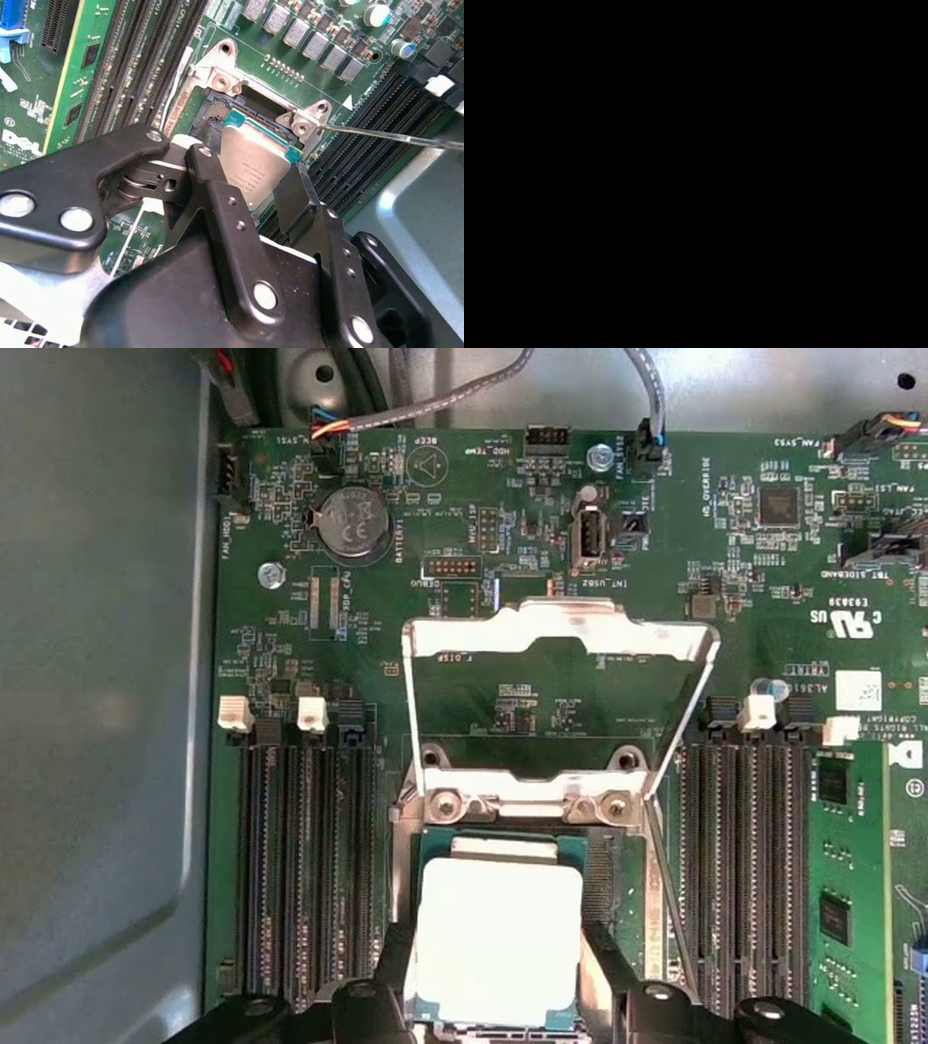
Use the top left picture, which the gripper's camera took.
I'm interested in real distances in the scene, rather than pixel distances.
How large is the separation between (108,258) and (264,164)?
0.444ft

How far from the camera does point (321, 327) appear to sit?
2.79 inches

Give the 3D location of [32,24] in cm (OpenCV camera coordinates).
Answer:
(-8.8, -6.5, 12.6)

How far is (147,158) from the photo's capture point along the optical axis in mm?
96

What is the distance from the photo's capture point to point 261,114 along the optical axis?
0.144 meters

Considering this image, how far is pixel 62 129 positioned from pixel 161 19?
66 millimetres

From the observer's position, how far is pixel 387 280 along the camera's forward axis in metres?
0.101

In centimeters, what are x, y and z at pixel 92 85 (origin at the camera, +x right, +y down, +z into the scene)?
(-6.5, -4.1, 13.4)

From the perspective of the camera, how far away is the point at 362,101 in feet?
0.470

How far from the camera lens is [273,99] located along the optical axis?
0.139 metres

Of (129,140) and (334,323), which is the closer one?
(334,323)

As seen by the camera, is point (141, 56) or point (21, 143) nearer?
point (141, 56)

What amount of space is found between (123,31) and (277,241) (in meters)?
0.147

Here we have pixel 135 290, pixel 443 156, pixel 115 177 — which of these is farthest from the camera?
pixel 443 156

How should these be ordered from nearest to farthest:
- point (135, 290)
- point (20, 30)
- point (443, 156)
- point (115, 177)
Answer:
point (135, 290)
point (115, 177)
point (20, 30)
point (443, 156)

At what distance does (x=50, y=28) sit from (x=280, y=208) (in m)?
0.128

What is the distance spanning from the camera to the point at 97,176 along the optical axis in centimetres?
7.2

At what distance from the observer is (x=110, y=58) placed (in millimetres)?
130

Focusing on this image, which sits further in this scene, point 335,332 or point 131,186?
point 131,186

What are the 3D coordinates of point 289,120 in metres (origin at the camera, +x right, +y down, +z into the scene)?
(0.030, -0.027, 0.146)

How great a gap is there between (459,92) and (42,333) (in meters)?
0.312

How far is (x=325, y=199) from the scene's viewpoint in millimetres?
172

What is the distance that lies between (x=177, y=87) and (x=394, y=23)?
0.101 meters
